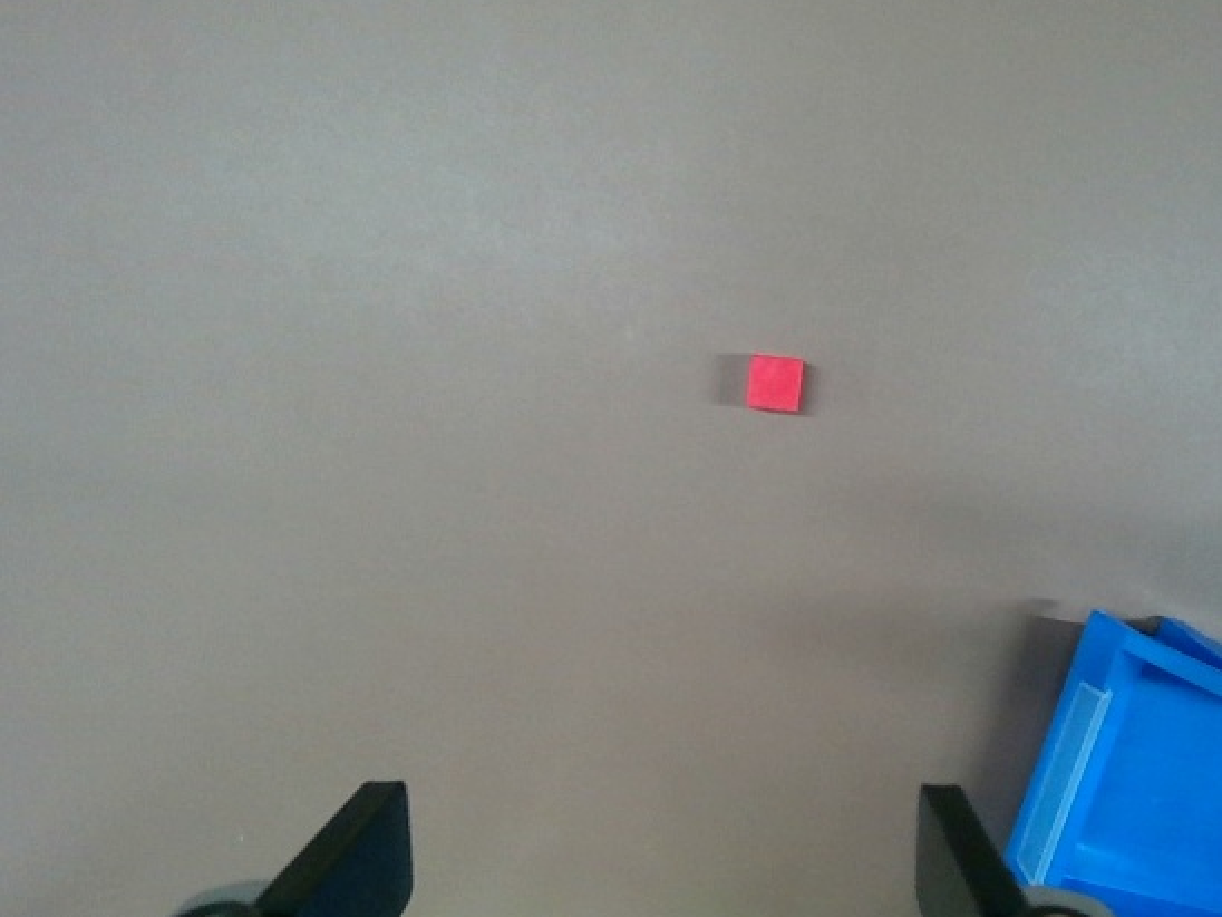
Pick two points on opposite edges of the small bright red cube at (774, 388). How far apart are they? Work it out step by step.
True span: about 3.6 cm
Edge pixels: (773, 409), (777, 355)
Apparent span = sqrt((777 - 773)^2 + (409 - 355)^2) = 54 px
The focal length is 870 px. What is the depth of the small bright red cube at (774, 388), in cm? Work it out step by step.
Distance from the camera = focal length * true span / apparent span = 870 * 3.6 / 54 = 58.0 cm
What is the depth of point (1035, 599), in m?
0.632
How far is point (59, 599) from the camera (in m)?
0.652
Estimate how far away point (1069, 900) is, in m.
0.611
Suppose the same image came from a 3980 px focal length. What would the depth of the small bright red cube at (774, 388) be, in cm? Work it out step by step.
Distance from the camera = focal length * true span / apparent span = 3980 * 3.6 / 54 = 265.3 cm
